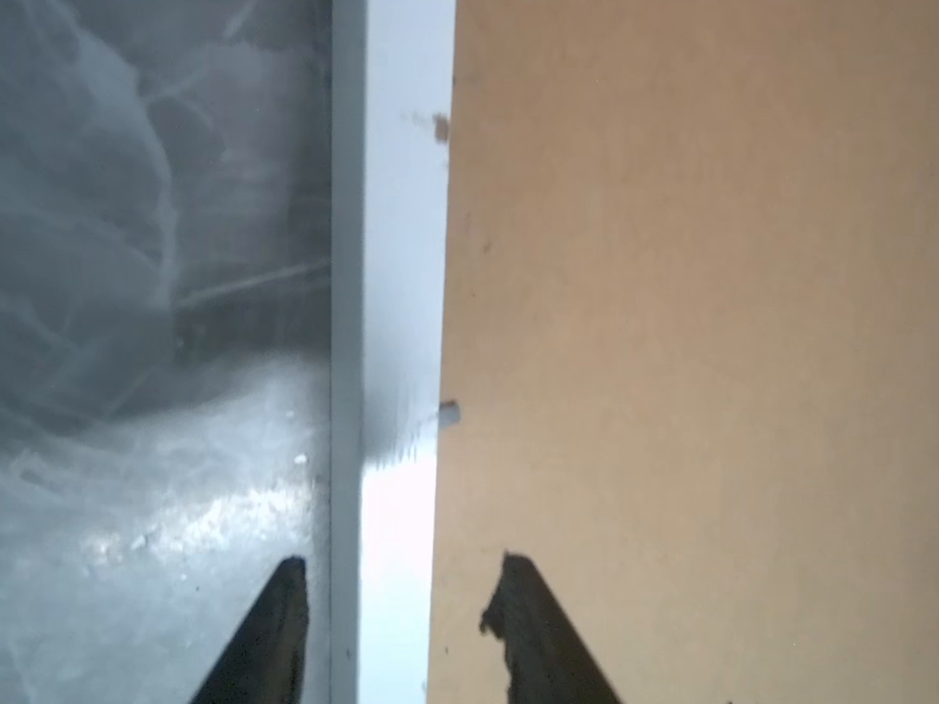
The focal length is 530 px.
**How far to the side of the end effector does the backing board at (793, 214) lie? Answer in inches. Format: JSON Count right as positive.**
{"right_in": 4.7}

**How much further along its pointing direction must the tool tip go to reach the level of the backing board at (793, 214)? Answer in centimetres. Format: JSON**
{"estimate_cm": 9.2}

